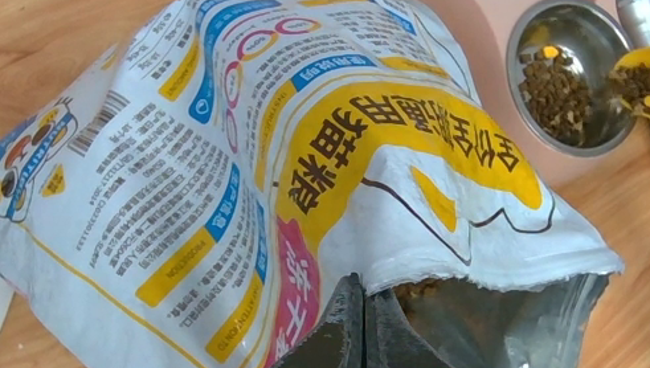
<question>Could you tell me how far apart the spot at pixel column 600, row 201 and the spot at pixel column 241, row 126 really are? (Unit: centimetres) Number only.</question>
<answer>40.7</answer>
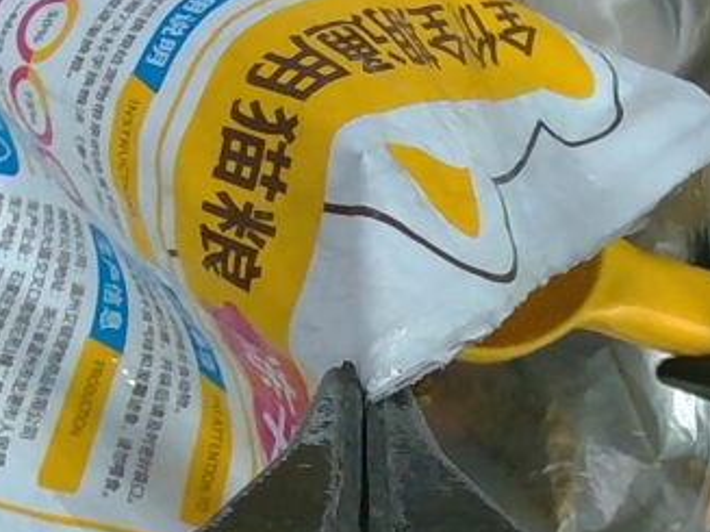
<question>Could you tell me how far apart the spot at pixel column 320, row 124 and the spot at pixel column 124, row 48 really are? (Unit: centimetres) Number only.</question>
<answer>5.3</answer>
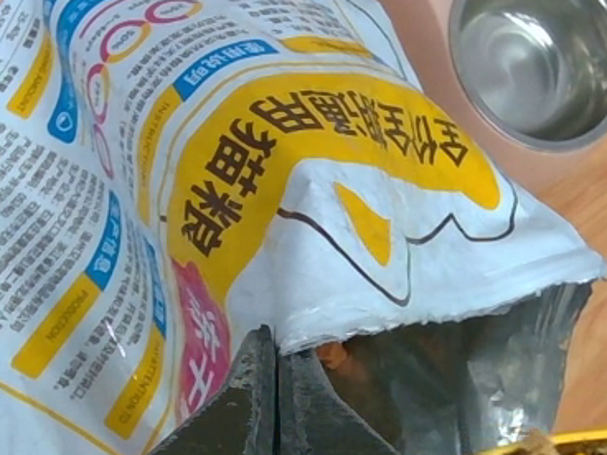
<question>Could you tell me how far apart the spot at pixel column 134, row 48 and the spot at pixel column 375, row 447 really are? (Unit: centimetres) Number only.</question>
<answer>15.3</answer>
